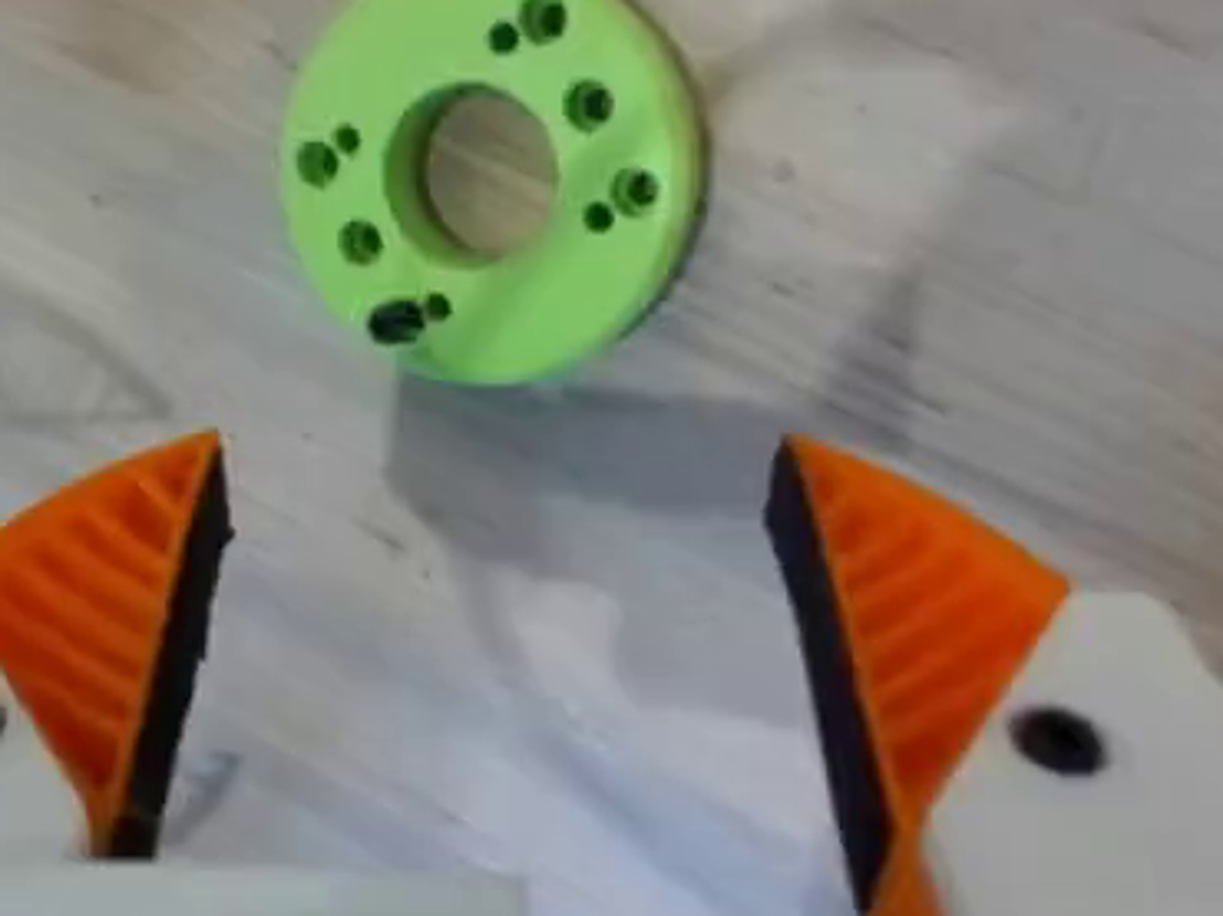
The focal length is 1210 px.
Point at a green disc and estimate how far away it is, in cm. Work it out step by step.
Position in the image: (480, 18)
Endpoints: (282, 166), (702, 166)
Size in pixels = 702 - 282 = 420 px
Actual size ≈ 8.9 cm
Distance from the camera = focal length × actual size / size in pixels = 1210 × 8.9 / 420 = 25.6 cm
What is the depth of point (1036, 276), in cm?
23.9
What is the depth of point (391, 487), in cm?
29.6
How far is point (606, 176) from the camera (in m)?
0.240
